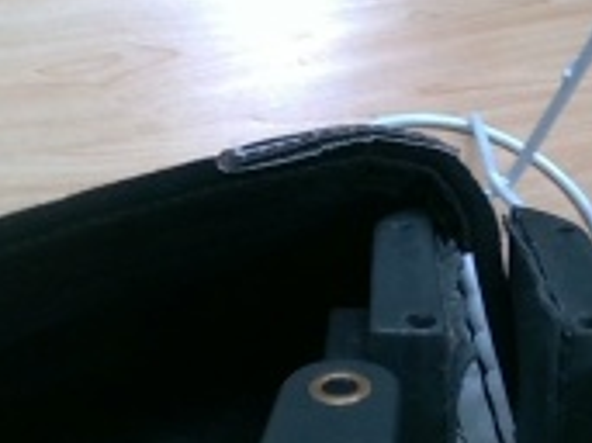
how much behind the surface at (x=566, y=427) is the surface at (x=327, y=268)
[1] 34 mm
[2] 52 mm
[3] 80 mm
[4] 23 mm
2
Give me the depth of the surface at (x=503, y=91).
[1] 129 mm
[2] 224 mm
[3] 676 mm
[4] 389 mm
4
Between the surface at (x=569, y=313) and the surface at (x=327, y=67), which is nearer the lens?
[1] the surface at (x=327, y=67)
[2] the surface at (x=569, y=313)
2
